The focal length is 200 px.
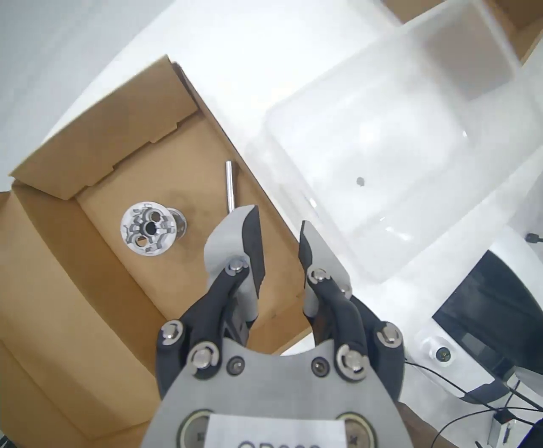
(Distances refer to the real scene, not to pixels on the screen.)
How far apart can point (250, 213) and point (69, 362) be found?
1.017 feet

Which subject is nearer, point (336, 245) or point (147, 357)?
point (147, 357)

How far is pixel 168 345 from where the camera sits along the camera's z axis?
2.69 inches

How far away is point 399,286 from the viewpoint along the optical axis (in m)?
0.30

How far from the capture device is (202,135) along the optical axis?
0.26m

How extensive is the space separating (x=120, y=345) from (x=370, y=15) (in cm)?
53.3

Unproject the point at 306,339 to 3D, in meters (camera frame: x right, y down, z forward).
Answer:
(0.054, 0.170, 0.299)

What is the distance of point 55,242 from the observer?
7.76 inches

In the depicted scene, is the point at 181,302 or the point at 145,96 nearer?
the point at 145,96

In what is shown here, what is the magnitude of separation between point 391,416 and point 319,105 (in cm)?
30.9

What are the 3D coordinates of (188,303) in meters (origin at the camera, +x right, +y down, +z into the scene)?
(-0.112, 0.107, 0.274)

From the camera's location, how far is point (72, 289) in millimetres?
200

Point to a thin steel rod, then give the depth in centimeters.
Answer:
(229, 186), 25.4 centimeters

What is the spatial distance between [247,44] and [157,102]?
0.15 metres

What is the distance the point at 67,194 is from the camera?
0.23m

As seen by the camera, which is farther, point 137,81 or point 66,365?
point 66,365

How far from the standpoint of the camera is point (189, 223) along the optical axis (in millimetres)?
265

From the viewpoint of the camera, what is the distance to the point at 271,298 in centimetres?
28.5

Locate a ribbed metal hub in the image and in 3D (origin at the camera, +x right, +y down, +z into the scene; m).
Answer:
(148, 228), at (-0.127, 0.003, 0.208)
